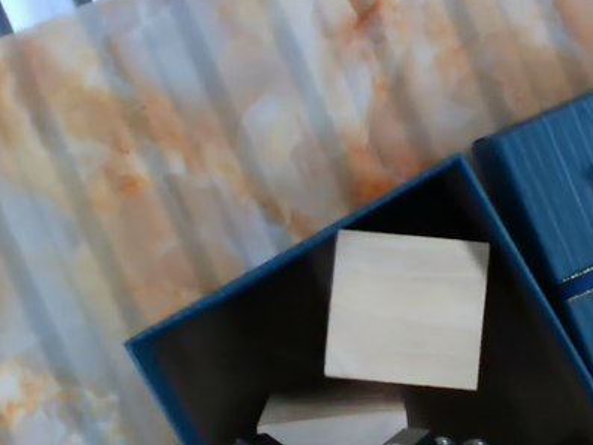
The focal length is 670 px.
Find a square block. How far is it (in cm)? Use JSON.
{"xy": [410, 284], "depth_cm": 26.3}
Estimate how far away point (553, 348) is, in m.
0.314
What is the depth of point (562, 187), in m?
0.290
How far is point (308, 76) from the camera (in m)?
0.320
